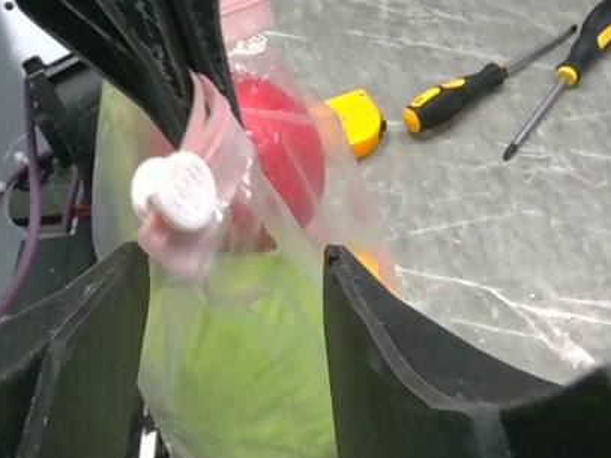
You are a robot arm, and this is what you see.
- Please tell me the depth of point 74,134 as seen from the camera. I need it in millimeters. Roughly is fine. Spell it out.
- Four hundred five millimetres.
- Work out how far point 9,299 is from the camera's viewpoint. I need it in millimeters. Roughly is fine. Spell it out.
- Four hundred seventy-eight millimetres.
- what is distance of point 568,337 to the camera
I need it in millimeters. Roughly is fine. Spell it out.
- Four hundred forty-three millimetres.
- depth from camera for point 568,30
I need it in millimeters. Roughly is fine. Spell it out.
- Five hundred ninety-four millimetres.
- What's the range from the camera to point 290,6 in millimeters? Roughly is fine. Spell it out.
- Six hundred forty-eight millimetres.
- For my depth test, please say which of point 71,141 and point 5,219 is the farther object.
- Point 5,219.
